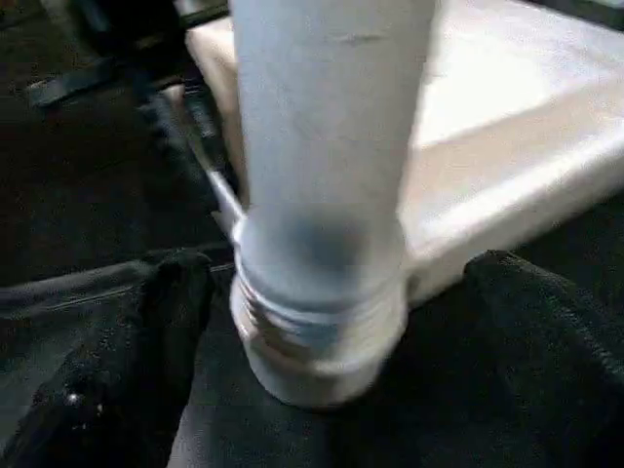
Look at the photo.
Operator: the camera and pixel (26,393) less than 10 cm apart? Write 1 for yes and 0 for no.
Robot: 0
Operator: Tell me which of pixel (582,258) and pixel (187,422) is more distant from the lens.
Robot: pixel (582,258)
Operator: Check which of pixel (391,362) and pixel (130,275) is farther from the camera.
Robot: pixel (130,275)
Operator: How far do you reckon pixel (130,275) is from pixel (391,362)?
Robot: 13.0 cm
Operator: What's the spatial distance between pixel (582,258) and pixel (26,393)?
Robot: 25.9 cm
